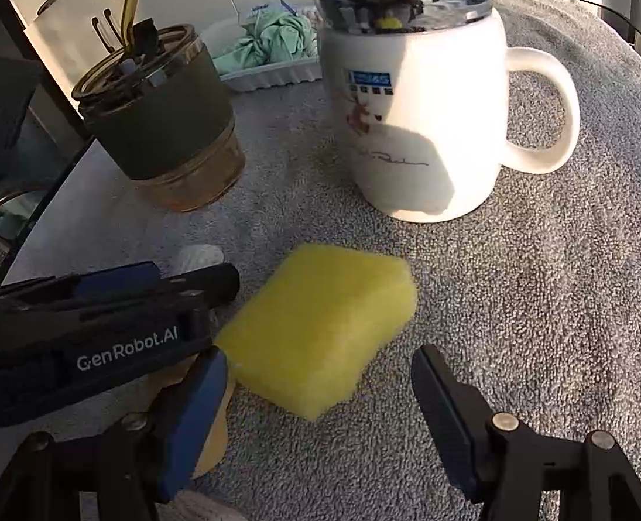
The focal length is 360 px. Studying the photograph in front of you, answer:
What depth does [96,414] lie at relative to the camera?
6.41 inches

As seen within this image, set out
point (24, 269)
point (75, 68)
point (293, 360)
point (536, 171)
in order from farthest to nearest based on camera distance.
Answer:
point (75, 68) > point (24, 269) > point (536, 171) > point (293, 360)

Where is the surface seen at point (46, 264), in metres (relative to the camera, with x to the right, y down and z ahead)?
(-0.255, 0.004, 0.263)

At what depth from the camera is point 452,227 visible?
0.17 metres

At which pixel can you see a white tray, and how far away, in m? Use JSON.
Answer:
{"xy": [270, 76], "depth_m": 0.295}

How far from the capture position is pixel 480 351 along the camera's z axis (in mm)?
134

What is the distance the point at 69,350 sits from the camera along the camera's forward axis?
0.241 ft

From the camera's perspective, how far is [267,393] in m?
0.12

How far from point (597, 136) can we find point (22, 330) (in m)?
0.30

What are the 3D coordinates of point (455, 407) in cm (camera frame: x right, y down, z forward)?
(3.4, 3.7, 8.1)

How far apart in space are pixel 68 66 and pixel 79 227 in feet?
3.26

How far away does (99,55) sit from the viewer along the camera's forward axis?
30.75 inches

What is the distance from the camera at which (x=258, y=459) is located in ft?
0.43

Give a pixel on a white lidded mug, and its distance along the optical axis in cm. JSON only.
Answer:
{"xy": [417, 99], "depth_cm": 12.2}

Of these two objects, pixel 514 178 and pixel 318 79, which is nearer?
pixel 514 178

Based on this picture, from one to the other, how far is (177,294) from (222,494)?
91 mm

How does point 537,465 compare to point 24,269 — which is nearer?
point 537,465

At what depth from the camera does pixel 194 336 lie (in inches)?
4.30

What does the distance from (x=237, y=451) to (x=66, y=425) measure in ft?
0.41

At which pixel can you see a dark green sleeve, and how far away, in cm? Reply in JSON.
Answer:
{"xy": [159, 117], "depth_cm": 17.1}

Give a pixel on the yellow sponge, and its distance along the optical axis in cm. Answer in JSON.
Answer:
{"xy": [323, 328], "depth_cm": 12.5}
